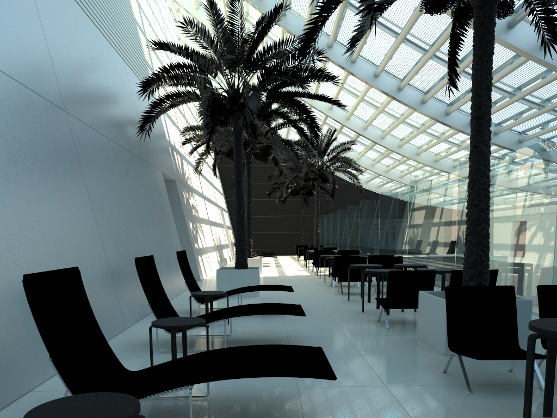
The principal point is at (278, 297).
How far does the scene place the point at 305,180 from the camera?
80.1ft

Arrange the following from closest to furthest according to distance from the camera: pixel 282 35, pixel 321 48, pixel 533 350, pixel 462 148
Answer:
pixel 533 350 < pixel 321 48 < pixel 282 35 < pixel 462 148

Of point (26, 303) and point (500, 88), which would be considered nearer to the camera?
point (26, 303)

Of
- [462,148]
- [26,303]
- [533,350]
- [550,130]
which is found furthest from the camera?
[462,148]

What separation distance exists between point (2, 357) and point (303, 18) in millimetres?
16434

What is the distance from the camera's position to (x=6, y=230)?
14.9ft

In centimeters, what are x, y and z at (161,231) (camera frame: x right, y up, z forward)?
(-279, 157, 1133)

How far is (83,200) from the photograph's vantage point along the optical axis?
22.1 ft

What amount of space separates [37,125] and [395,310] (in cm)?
645

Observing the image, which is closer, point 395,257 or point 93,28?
point 93,28

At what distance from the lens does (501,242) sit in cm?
761

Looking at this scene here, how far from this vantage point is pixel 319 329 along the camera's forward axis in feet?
23.5

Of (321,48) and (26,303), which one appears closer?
(26,303)

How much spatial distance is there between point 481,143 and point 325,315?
3.80 m

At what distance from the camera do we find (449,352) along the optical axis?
18.0 feet

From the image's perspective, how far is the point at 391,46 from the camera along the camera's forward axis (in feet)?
47.2

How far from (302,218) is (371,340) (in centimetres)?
2703

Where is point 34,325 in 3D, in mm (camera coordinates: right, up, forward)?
(-2400, -274, 4666)

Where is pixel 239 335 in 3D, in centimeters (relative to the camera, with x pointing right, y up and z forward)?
(-56, -54, 674)

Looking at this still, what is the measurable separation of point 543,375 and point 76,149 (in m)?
6.69

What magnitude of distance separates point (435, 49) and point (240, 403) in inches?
508

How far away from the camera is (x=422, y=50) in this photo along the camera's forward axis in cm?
1385

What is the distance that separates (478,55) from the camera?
561 centimetres
